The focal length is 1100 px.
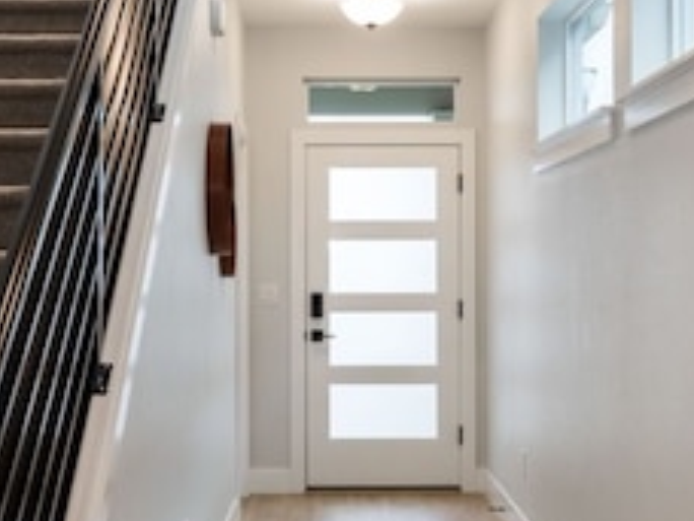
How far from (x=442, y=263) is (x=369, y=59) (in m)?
1.25

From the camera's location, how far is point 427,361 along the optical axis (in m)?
6.38

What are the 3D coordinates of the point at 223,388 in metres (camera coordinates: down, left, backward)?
(0.56, 0.54, -4.92)

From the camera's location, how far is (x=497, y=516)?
5694mm

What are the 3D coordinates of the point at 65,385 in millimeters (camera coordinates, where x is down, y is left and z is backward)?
(240, 543, -2154)

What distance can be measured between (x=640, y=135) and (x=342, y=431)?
362 cm

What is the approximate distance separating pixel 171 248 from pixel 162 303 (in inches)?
9.8

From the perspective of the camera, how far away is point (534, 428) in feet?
15.8

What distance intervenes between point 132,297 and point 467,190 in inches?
158

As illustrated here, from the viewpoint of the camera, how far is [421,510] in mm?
5859

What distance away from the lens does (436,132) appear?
6.34m

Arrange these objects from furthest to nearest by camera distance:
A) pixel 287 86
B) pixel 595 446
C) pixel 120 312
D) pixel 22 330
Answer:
pixel 287 86
pixel 595 446
pixel 120 312
pixel 22 330

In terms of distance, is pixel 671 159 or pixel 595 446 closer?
pixel 671 159

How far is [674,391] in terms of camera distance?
9.19 feet

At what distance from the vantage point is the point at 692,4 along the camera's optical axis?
3094 mm

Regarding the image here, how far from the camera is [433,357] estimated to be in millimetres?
6383

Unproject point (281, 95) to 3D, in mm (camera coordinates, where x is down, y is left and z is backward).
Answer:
(-942, 370, -6307)

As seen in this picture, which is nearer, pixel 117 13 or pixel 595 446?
pixel 117 13

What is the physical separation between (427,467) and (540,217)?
223 centimetres

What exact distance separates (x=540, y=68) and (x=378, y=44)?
1.83 metres

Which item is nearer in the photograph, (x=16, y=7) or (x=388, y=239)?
(x=16, y=7)

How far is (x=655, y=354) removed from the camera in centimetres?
296

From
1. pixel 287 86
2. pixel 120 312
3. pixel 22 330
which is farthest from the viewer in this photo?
pixel 287 86
